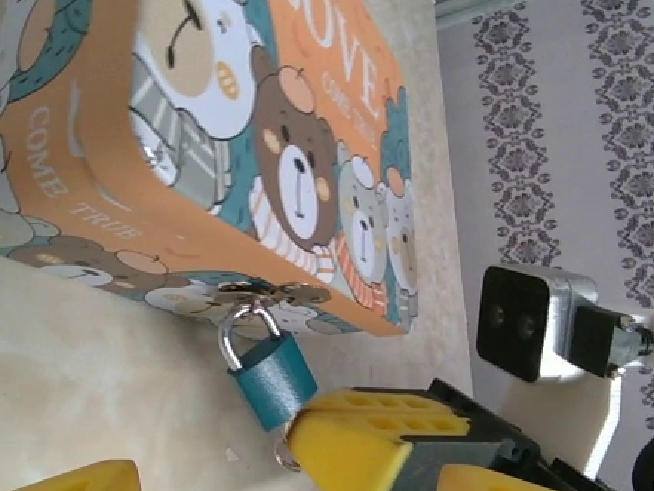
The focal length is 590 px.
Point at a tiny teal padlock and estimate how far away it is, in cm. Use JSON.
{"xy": [272, 373], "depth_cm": 18.7}
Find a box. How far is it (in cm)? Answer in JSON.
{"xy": [169, 120], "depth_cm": 11.3}
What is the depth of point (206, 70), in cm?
12.7
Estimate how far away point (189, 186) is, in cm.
11.6
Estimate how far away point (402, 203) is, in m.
0.244
